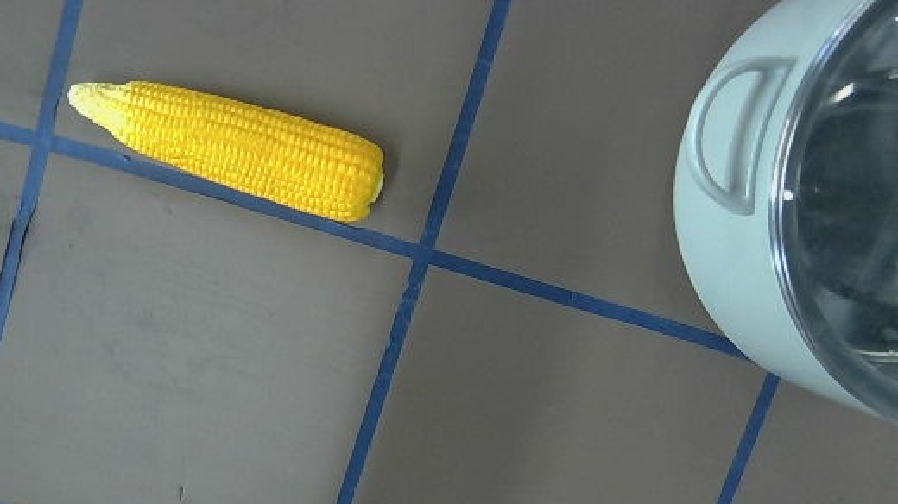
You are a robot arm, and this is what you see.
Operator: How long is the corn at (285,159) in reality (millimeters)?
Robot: 186 mm
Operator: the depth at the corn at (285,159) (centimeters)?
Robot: 44 cm
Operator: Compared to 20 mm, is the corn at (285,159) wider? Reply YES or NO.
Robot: YES
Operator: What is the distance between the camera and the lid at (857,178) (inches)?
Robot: 18 in
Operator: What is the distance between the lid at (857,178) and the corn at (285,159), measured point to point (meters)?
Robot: 0.32 m
